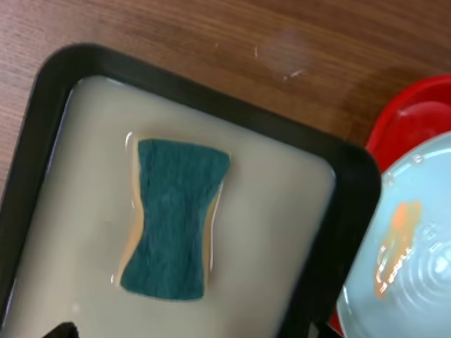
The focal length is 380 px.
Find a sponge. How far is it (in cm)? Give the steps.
Location: (179, 170)
Endpoints: (160, 297), (182, 143)
Span in pixels = √((182 − 160)² + (297 − 143)²) = 156 px
Actual span ≈ 8.6 cm
Distance = focal length × actual span / span in pixels = 380 × 8.6 / 156 = 20.9 cm
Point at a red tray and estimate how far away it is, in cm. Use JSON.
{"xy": [446, 102], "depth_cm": 23.8}
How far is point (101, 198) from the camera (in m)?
0.227
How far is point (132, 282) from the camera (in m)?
0.210
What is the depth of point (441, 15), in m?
0.235
